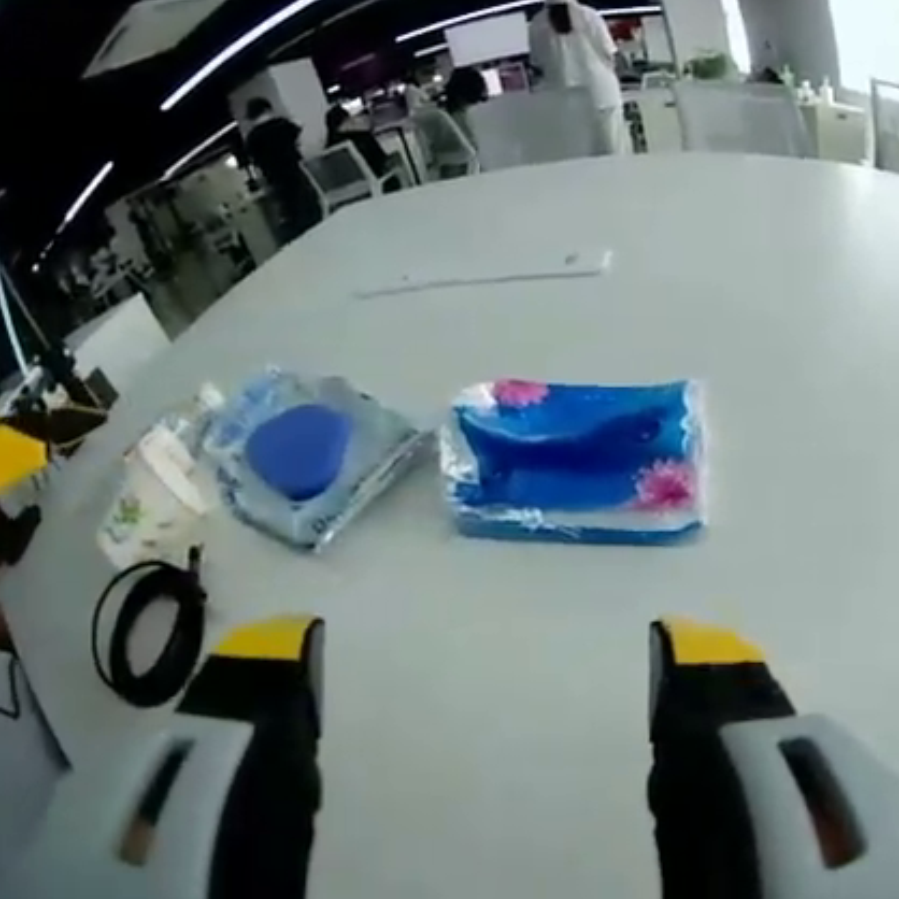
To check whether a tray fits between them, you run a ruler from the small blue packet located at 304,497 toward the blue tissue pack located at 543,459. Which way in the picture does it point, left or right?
Right
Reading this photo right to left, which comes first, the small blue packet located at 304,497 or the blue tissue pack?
The blue tissue pack
